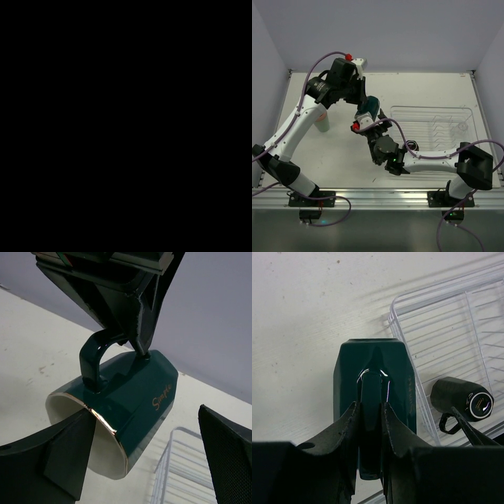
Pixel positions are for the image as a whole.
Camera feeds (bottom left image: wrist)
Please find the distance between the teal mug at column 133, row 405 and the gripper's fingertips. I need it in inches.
Looks like 0.4 in.

